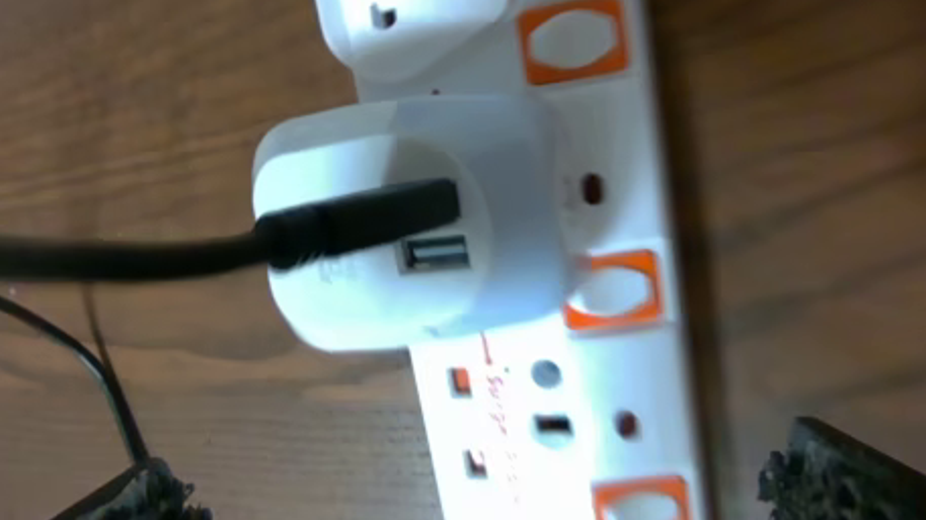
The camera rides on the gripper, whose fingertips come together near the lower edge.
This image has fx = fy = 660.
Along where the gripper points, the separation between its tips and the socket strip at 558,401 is 2in.
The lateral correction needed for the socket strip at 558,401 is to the right.
